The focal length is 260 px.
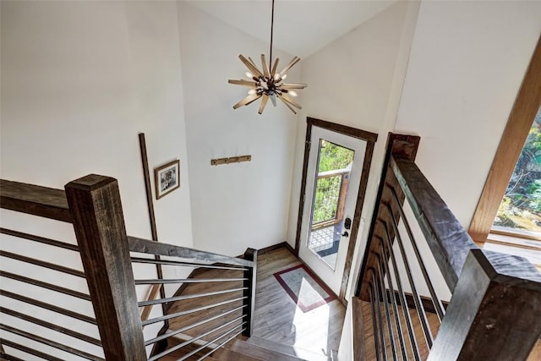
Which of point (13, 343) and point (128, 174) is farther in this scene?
point (128, 174)

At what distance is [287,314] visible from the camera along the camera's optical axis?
3184 millimetres

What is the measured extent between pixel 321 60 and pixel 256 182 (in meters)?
1.76

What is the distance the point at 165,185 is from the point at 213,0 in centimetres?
183

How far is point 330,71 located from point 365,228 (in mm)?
1936

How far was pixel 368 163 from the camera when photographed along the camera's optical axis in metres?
2.72

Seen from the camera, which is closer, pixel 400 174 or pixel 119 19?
pixel 400 174

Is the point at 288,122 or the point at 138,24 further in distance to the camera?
the point at 288,122

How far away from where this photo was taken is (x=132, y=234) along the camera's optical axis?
2273 mm

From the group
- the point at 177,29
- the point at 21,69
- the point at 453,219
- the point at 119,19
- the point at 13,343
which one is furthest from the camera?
the point at 177,29

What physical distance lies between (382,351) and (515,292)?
0.89 metres

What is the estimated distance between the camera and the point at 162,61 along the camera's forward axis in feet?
7.84

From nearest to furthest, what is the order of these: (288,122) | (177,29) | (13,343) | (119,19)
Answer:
(13,343) → (119,19) → (177,29) → (288,122)

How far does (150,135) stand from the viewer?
238 cm

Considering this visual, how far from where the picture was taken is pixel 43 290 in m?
1.50

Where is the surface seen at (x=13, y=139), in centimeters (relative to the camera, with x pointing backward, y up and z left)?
(-136, 21, 133)

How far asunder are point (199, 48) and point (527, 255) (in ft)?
10.6

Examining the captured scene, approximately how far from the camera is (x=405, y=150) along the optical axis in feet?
4.94

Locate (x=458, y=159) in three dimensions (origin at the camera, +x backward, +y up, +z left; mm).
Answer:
(-1625, 131, -1167)

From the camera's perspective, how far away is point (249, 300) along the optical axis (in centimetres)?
211

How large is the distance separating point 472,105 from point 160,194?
259 centimetres

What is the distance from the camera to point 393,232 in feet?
4.40

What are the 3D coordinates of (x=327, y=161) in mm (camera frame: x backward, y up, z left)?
(-3361, 239, -732)
